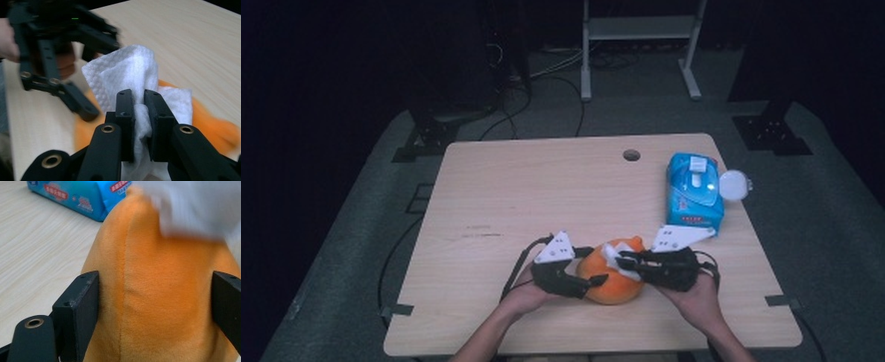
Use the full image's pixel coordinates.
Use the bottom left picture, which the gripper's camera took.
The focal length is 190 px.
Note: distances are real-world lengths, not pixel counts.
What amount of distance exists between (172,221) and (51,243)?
0.22 m

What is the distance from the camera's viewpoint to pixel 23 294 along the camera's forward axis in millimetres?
204

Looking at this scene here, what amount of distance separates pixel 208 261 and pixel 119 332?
0.05 m

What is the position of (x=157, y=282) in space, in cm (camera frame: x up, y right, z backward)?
(-0.5, 1.5, -7.8)

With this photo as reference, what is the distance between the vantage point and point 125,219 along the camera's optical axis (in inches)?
3.41

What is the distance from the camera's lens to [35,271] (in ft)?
0.75

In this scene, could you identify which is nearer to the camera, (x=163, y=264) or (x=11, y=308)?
(x=163, y=264)

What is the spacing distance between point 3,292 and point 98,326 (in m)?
0.16

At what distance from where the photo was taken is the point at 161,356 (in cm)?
7.2

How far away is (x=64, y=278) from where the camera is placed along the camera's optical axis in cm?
22.0

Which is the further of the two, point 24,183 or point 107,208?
point 24,183

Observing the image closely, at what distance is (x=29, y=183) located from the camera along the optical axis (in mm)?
363

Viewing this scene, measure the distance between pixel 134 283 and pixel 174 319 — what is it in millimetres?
21

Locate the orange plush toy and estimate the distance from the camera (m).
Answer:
[158, 298], 0.076 m

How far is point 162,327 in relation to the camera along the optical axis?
0.241ft

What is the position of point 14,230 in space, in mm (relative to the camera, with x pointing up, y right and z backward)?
(59, -151, -289)

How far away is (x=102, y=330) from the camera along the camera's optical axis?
83 mm

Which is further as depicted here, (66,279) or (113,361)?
(66,279)
